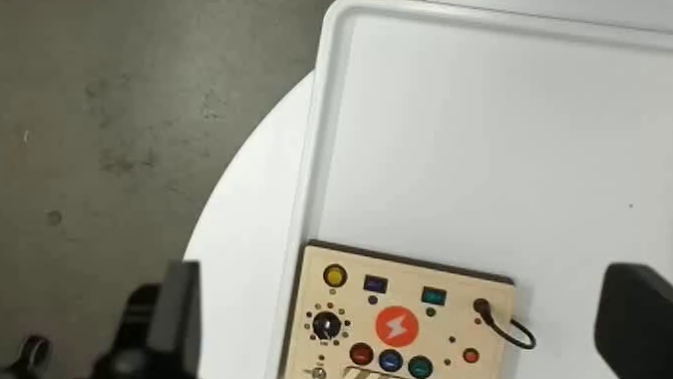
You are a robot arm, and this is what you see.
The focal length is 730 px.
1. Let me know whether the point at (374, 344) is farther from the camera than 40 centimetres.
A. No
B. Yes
B
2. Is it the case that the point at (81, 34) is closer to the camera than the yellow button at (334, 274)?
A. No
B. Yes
A
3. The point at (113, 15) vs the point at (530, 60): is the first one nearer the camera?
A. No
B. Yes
A
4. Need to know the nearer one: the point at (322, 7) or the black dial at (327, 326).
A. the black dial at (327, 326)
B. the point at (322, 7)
A
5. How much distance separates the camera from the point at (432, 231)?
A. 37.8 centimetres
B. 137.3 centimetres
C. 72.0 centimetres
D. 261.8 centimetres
C
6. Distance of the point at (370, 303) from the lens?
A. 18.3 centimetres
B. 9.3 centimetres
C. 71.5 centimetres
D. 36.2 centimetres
C
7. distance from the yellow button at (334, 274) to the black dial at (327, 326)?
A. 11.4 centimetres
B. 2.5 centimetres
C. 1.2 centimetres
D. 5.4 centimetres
D
